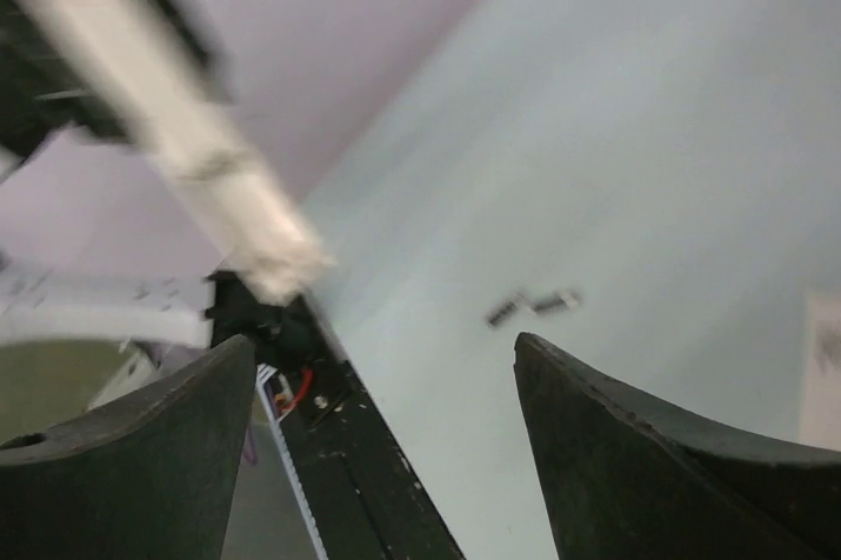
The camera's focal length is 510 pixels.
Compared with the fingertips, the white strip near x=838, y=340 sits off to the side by 29 cm to the right.
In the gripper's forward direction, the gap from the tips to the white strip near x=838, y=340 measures 10 cm.
